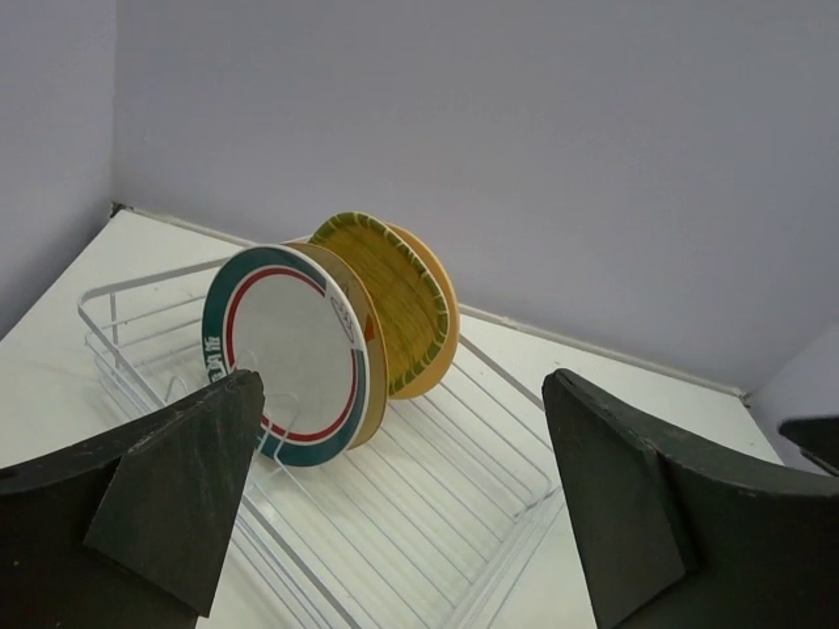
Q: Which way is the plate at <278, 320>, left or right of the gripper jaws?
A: Confirmed: left.
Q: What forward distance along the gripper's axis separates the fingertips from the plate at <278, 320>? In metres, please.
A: 0.201 m or so.
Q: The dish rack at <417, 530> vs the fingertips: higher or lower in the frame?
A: The dish rack at <417, 530> is lower in the frame.
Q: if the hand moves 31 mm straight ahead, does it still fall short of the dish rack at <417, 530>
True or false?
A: true
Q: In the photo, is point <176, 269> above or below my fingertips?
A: In the photo, point <176, 269> is above the fingertips.
